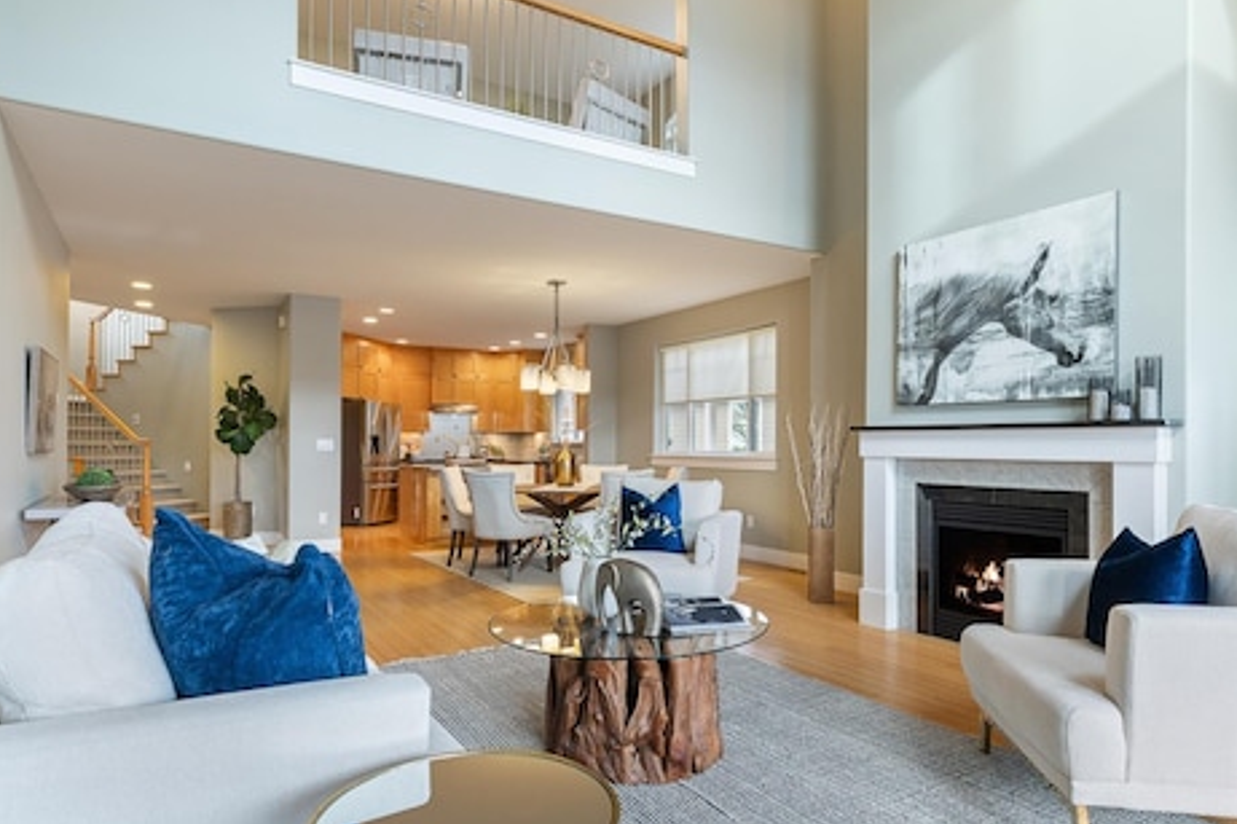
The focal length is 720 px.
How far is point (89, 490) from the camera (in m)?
4.520
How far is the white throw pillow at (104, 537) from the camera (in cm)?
177.5
